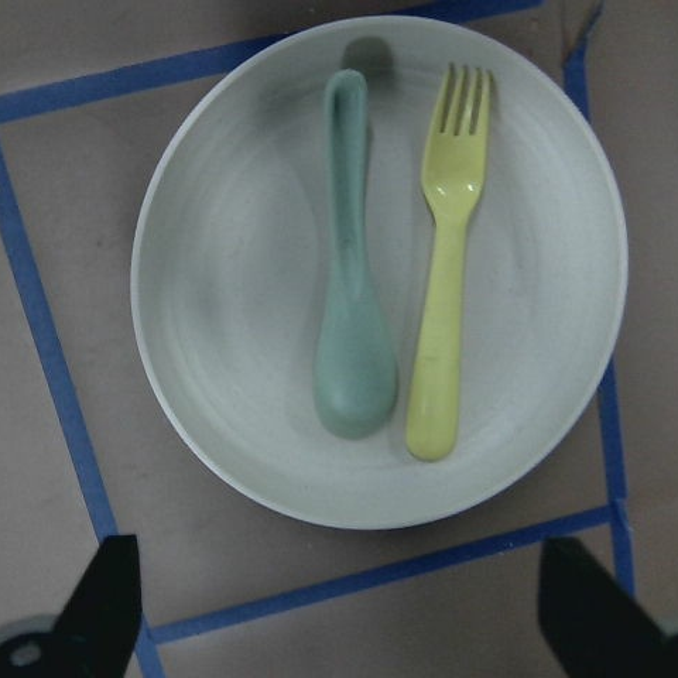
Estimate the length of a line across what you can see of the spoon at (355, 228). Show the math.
Physical size ≈ 14.2 cm
Edge pixels: (355, 71), (355, 438)
Size in pixels = 438 - 71 = 367 px
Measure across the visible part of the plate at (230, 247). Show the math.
Physical size ≈ 19.8 cm
Edge pixels: (132, 272), (626, 272)
Size in pixels = 626 - 132 = 494 px
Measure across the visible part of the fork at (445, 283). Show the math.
Physical size ≈ 15.4 cm
Edge pixels: (433, 459), (461, 68)
Size in pixels = sqrt((461 - 433)^2 + (459 - 68)^2) = 392 px
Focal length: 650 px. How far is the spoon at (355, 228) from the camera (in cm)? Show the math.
Depth = focal length * physical size / size in pixels = 650 * 14.2 / 367 = 25.1 cm
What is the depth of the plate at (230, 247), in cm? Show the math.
Depth = focal length * physical size / size in pixels = 650 * 19.8 / 494 = 26.1 cm
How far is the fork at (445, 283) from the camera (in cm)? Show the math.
Depth = focal length * physical size / size in pixels = 650 * 15.4 / 392 = 25.5 cm
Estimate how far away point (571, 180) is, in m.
0.259
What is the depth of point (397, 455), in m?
0.274
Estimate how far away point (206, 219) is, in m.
0.245
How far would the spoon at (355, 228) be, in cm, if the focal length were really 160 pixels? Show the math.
Depth = focal length * physical size / size in pixels = 160 * 14.2 / 367 = 6.2 cm
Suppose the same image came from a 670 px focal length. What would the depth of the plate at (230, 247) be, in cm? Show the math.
Depth = focal length * physical size / size in pixels = 670 * 19.8 / 494 = 26.9 cm
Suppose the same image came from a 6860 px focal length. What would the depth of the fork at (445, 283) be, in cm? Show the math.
Depth = focal length * physical size / size in pixels = 6860 * 15.4 / 392 = 269.5 cm
